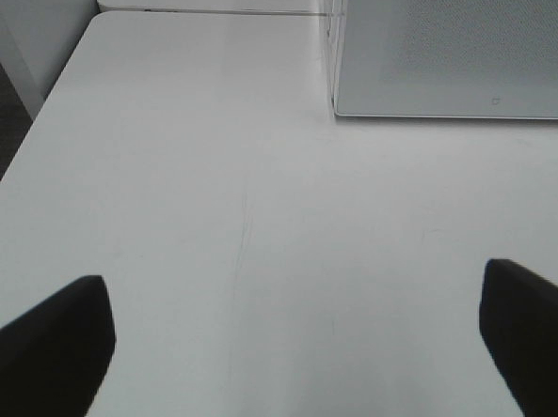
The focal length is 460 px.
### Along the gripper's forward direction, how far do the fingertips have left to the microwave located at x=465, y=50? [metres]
0.385

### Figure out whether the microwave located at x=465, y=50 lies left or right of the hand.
right

